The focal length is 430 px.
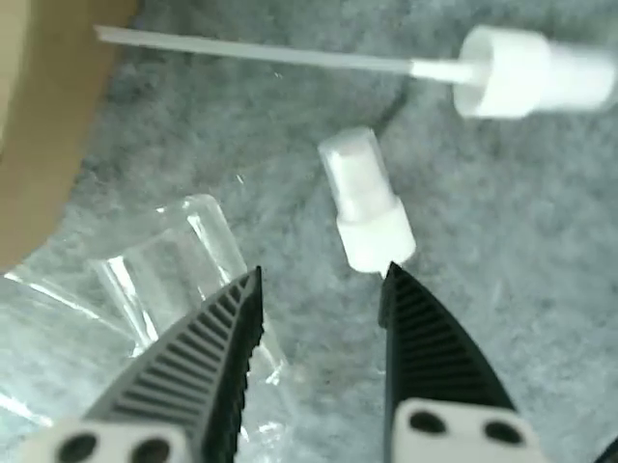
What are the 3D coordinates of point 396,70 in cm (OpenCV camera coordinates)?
(2.9, -5.3, 14.3)

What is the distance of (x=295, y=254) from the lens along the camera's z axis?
17.0cm

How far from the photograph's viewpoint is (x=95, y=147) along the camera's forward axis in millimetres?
157

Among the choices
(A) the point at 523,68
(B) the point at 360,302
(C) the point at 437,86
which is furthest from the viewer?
(B) the point at 360,302

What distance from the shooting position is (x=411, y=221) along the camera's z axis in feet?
0.538

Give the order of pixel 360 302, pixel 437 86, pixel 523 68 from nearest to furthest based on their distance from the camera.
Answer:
pixel 523 68, pixel 437 86, pixel 360 302

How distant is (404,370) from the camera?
90mm

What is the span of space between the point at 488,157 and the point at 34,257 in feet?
0.585

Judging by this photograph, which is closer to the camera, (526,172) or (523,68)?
(523,68)

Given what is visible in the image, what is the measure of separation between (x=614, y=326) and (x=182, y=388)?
6.82 inches

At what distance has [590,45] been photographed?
141mm

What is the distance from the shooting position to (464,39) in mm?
142

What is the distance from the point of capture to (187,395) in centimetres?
8.6

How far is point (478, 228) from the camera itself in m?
0.164

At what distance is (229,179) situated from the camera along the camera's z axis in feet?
0.531

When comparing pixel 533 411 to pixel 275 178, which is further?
pixel 533 411

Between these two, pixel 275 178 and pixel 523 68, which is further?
pixel 275 178

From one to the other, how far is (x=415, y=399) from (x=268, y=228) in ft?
0.321

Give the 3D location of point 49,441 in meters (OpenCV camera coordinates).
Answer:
(-0.042, 0.034, 0.070)

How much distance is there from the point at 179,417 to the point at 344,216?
9.5cm

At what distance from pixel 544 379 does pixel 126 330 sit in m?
0.178

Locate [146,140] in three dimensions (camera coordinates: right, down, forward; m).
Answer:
(-0.059, -0.034, 0.158)

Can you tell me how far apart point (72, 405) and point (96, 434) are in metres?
0.154
